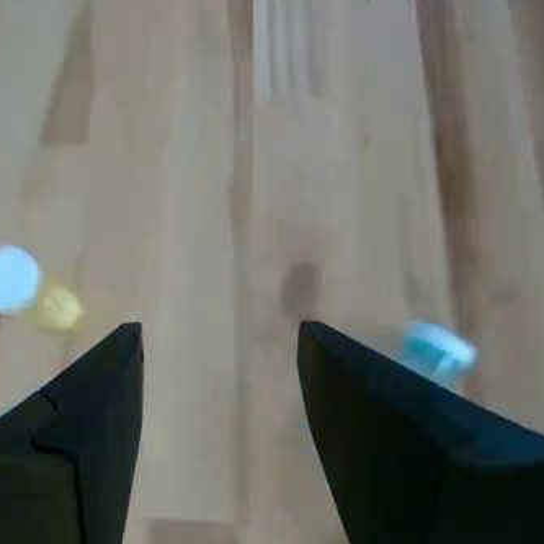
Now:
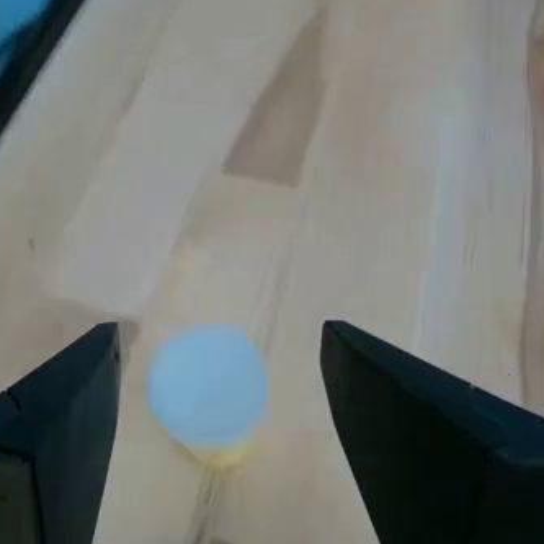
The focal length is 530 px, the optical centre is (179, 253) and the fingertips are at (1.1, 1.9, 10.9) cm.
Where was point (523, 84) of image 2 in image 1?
[225, 18]
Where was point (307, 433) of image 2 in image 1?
[113, 298]
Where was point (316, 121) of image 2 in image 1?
[93, 91]
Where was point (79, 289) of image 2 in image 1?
out of view
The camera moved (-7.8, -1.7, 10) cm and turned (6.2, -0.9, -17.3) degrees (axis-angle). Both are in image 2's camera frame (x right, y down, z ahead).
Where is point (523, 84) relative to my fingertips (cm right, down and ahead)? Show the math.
Match in image 1: (225, 18)
Lens distortion: small
With the camera's turn undone = (225, 18) rotated by (-6.2, 0.9, 17.3) degrees = (288, 107)
Parallax in x = 288 - 523 = -235 px
Pixels from centre = 288 - 179 = 109 px
Depth = (focal length * move right - pixels from centre * move ahead) / parallax = (530 * (-7.8) - 109 * 10) / (-235) = (-4134 - 1090) / (-235) = -5224 / (-235) = 22.2 cm
Right of the camera: about 14.6 cm
Down from the camera: about -7.2 cm
From the fingertips = (right, down, depth) - fingertips = (14.6, -7.2, 22.2) - (1.1, 1.9, 10.9) = (13.5, -9.1, 11.3) cm
If I closed now, would that point be between the fingertips? no
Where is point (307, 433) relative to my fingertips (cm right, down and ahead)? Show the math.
Match in image 1: (113, 298)
Lens distortion: small
With the camera's turn undone = (113, 298) rotated by (-6.2, 0.9, 17.3) degrees = (101, 335)
Parallax in x = 101 - 307 = -206 px
Pixels from centre = 101 - 179 = -78 px
Depth = (focal length * move right - pixels from centre * move ahead) / parallax = (530 * (-7.8) - (-78) * 10) / (-206) = (-4134 - (-780)) / (-206) = -3354 / (-206) = 16.3 cm
Right of the camera = (x - centre x) * depth / focal length = (307 - 179) * 16.3 / 530 = 3.9 cm
Down from the camera = (y - centre y) * depth / focal length = (433 - 253) * 16.3 / 530 = 5.5 cm
From the fingertips = (right, down, depth) - fingertips = (3.9, 5.5, 16.3) - (1.1, 1.9, 10.9) = (2.8, 3.6, 5.4) cm
If I closed now, would that point be between the fingertips? no
